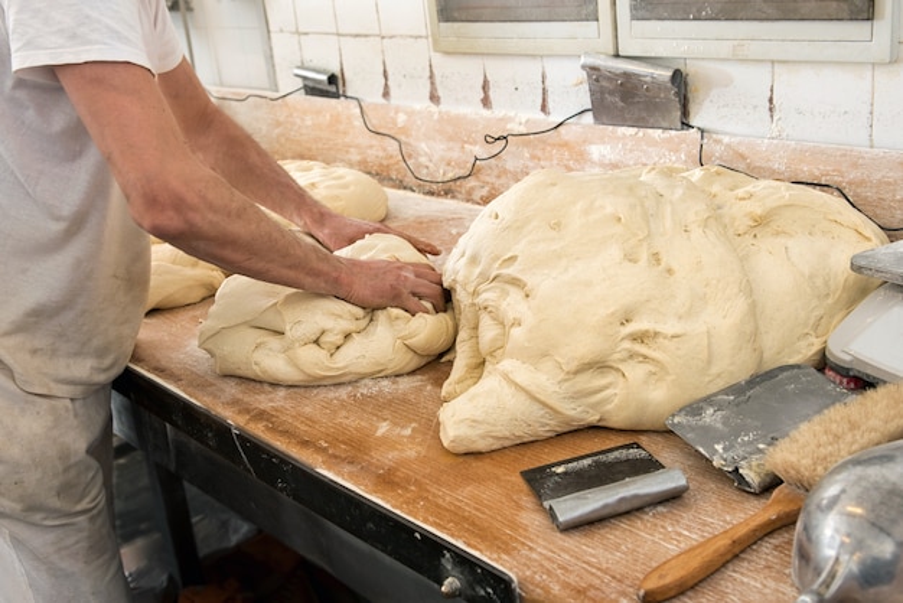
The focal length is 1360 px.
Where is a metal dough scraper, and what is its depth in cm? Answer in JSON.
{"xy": [753, 420], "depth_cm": 165.7}
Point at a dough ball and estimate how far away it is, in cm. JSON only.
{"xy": [638, 297], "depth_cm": 174.6}
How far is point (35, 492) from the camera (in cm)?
193.7
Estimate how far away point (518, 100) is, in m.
2.610
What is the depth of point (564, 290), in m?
1.770
